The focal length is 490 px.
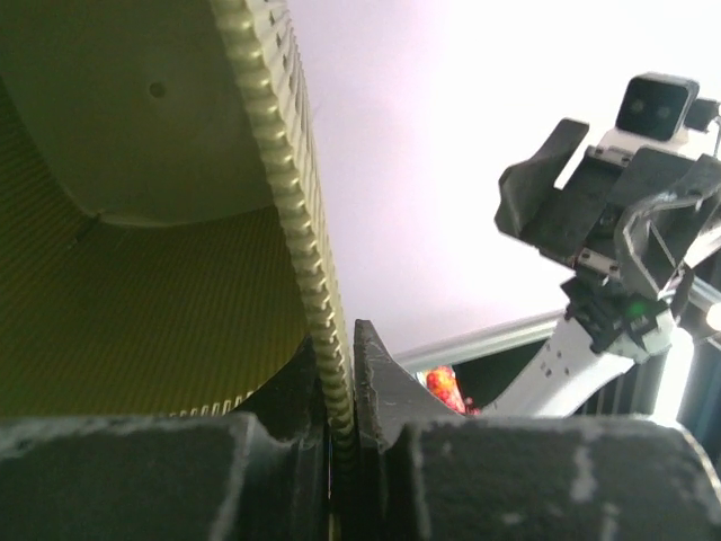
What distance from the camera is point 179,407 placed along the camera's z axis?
161mm

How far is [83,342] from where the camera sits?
0.568 ft

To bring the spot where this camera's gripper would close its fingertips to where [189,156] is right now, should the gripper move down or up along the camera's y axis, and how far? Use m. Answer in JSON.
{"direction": "up", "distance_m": 0.068}

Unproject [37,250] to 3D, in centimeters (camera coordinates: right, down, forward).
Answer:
(-12.7, -0.8, 18.6)

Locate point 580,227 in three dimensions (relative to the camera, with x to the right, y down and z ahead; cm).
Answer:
(15.6, -3.1, 34.6)

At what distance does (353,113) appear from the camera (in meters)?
0.633

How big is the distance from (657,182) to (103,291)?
0.345 m

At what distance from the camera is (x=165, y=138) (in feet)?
0.672

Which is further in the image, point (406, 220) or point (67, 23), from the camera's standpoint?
point (406, 220)

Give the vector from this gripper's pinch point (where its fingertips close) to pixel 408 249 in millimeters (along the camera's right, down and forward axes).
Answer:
(80, -51, 622)

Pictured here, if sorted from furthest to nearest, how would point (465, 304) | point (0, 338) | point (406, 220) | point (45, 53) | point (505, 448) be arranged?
point (465, 304), point (406, 220), point (45, 53), point (0, 338), point (505, 448)

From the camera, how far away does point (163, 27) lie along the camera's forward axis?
0.184 metres

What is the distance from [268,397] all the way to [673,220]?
317 millimetres

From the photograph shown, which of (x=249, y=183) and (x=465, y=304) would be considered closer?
(x=249, y=183)

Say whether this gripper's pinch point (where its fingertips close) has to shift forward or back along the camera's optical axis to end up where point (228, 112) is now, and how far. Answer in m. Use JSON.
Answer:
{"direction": "forward", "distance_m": 0.051}

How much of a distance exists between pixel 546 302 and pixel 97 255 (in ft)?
2.771

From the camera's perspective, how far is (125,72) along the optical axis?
0.192 meters

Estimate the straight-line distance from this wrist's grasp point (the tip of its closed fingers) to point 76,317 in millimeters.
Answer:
107

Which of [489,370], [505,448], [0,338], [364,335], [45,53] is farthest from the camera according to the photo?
[489,370]

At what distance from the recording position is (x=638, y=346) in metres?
0.443

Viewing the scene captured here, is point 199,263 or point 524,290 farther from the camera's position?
point 524,290

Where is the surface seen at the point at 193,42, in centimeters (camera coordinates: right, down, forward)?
(-6.6, -8.9, 18.7)

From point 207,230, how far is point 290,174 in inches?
6.47

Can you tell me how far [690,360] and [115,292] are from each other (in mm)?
3160

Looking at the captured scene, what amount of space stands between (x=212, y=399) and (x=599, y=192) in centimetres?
32.0

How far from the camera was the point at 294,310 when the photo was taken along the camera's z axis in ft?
0.586

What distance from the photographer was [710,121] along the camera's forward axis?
350 millimetres
